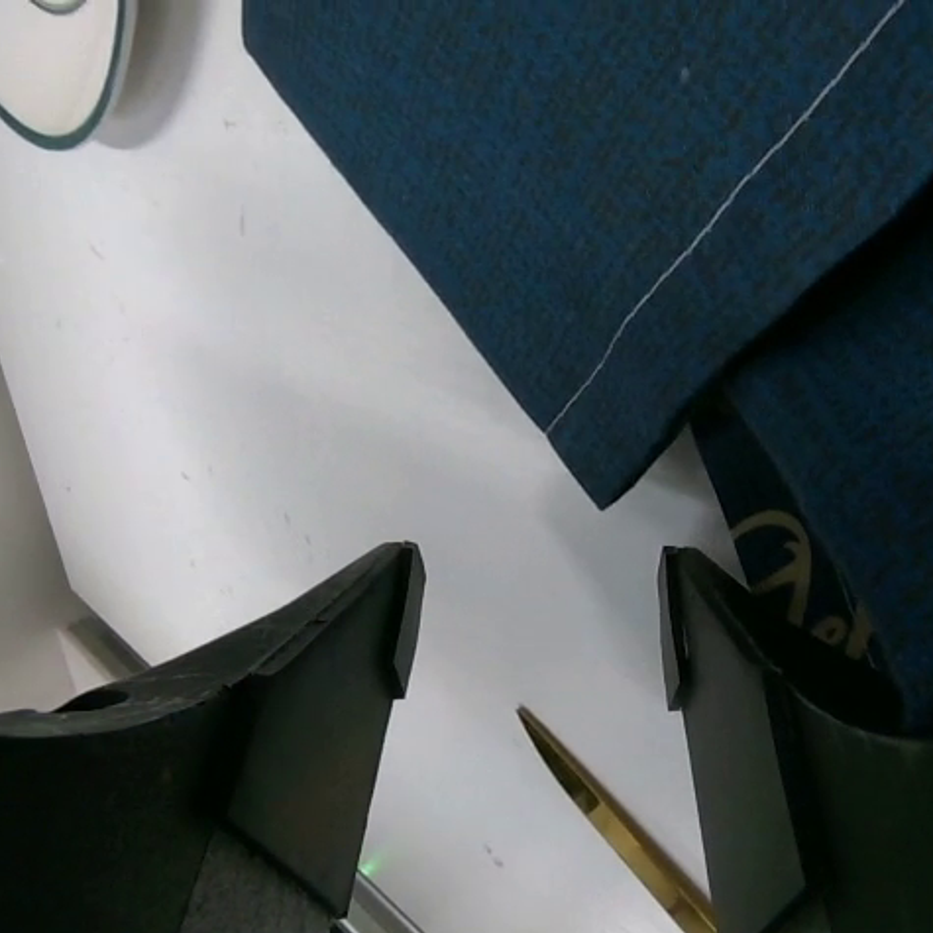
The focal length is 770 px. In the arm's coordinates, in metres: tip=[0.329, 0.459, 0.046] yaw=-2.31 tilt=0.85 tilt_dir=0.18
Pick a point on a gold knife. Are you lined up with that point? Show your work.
Gold knife: at (613, 823)
Spot straight below the gripper: (611, 525)
Gap right in the picture: about 0.001 m
Gap up in the picture: about -0.087 m
Picture right, in the arm's axes = (cos(yaw), sin(yaw)) = (cos(-2.31), sin(-2.31)) = (-0.674, -0.739)
Picture up, in the arm's axes = (-sin(yaw), cos(yaw)) = (0.739, -0.674)
Move = gap right * picture right + gap up * picture up = 0.001 * (-0.674, -0.739) + (-0.087) * (0.739, -0.674) = (-0.065, 0.058) m
Target = tip + move = (0.329, 0.459) + (-0.065, 0.058) = (0.264, 0.517) m
Length of the move = sqrt((-0.065)^2 + 0.058^2) = 0.087 m
Lined up (within 0.02 m)? 0.087 >= 0.02, so no
